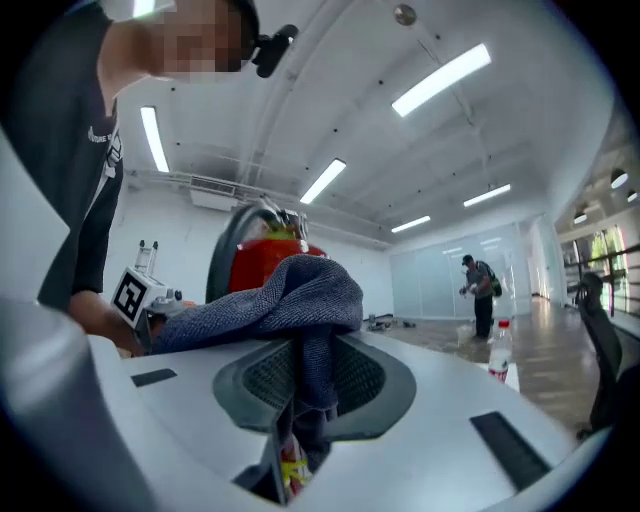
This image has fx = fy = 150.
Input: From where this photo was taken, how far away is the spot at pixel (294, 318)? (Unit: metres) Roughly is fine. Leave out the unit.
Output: 0.1
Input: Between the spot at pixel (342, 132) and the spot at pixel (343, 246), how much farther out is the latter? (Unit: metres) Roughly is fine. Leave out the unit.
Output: 2.9
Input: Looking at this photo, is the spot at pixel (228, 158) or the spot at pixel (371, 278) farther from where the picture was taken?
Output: spot at pixel (371, 278)
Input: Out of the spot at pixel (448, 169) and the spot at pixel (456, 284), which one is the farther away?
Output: spot at pixel (456, 284)
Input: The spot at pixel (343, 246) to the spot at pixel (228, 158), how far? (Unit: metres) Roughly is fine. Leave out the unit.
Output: 4.2
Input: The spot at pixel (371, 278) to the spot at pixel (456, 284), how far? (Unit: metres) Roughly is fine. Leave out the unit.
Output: 2.9
